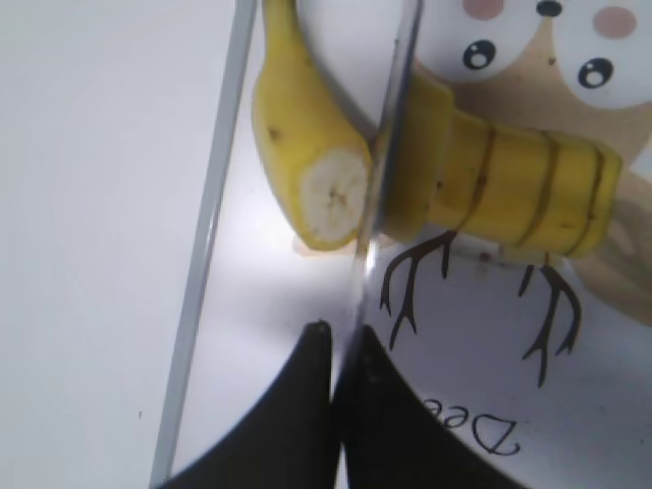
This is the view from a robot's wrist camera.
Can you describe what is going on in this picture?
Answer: A banana piece with a flat cut end lies next to a yellow, segmented piece on a white surface printed with a cartoon animal. A shiny, narrow metallic object held at a black gripper extends up through the middle of the view. A grey edge runs along the left side, with plain white beyond it.
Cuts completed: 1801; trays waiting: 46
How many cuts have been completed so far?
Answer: 1801 cuts
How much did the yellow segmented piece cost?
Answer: The photo doesn't show its price, so I can't tell.
How far is the point at (290,112) from where the picture was taken? Tell me briefly.
Answer: Roughly 6.7 inches from the viewpoint.
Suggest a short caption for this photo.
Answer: Gripper above yellow banana pieces
